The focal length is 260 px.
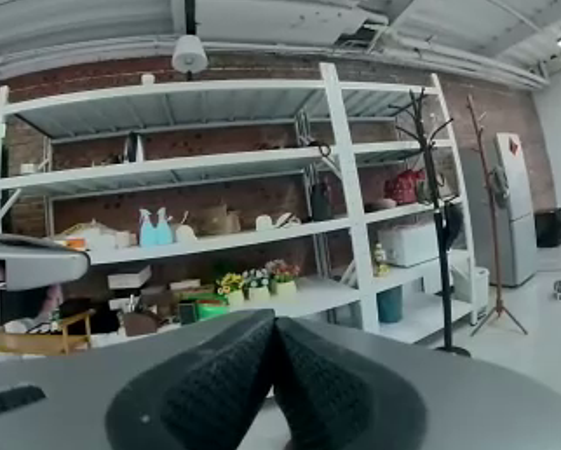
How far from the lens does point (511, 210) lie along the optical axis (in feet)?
6.502

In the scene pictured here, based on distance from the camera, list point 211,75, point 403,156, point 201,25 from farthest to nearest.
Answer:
point 403,156, point 211,75, point 201,25

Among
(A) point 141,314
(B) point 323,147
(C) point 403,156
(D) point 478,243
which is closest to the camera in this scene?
(A) point 141,314

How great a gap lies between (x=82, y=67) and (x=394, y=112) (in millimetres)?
2723

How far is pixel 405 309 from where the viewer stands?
1985 mm

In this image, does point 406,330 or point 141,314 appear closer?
point 141,314

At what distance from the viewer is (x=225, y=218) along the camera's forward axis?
1.536 m

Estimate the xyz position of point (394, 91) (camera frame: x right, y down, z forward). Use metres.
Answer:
(0.799, -0.908, 1.583)

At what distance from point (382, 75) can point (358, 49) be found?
419 mm

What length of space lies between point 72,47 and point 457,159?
310.8cm

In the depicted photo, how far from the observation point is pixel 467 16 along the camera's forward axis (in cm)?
193.6

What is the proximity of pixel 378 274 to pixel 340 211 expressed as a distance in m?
0.681

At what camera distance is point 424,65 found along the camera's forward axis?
2323 mm

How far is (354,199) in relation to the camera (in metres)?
1.464

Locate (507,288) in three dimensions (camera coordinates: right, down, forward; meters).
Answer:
(2.223, 0.694, 2.114)

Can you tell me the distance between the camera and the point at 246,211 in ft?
6.440

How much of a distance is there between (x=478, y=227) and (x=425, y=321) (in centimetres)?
133.7

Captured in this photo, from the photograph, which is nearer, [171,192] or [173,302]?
[173,302]

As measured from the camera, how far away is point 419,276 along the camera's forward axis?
1.595 m

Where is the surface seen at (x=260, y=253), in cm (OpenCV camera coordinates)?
(-15.2, 22.0, 199.6)

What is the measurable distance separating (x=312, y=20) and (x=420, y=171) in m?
1.455

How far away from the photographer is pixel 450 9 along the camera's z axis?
185.8cm
